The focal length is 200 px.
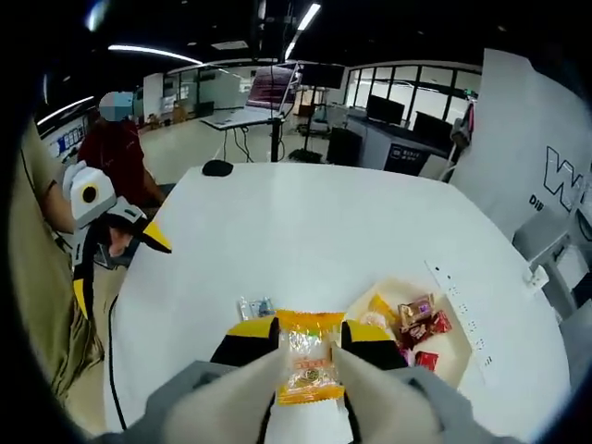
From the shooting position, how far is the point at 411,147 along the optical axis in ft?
5.85

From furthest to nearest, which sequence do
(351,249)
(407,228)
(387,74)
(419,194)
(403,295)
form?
(387,74), (419,194), (407,228), (351,249), (403,295)

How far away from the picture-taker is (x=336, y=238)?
14.30 inches

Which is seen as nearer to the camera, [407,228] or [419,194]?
[407,228]

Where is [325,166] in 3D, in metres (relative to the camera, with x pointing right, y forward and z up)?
(0.062, 0.642, 0.222)

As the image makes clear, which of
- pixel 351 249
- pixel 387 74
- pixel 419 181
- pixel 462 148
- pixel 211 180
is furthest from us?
pixel 387 74

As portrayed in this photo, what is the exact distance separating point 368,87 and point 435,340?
583.1 cm

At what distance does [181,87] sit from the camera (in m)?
3.31

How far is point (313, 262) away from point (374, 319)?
13.5cm

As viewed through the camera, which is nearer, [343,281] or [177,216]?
[343,281]

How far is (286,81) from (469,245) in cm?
83.0

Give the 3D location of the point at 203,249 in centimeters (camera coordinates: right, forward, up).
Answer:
(-17.5, 29.9, -3.2)

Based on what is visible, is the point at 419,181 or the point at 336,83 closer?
the point at 419,181

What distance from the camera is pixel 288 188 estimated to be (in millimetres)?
486

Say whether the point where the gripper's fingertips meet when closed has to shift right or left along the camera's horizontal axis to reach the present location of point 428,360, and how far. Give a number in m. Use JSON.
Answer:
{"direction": "right", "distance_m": 0.145}

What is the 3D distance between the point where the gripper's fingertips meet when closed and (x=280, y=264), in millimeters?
181

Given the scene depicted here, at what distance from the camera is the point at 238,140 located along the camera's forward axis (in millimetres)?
3075

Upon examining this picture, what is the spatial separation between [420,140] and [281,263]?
2.47 meters

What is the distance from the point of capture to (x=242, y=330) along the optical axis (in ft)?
0.28

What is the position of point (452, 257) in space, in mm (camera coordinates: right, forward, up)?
(343, 364, -63)

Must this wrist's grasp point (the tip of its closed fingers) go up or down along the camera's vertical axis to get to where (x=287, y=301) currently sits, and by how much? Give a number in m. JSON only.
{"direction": "down", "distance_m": 0.040}

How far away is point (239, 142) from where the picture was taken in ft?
9.89

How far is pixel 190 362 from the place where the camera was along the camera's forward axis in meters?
0.16

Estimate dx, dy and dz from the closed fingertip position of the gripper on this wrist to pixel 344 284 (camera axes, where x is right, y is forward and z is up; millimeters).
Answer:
(46, 158, -26)

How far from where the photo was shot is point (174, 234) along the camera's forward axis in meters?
0.31

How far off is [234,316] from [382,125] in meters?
2.69

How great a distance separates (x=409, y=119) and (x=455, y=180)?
2.16 m
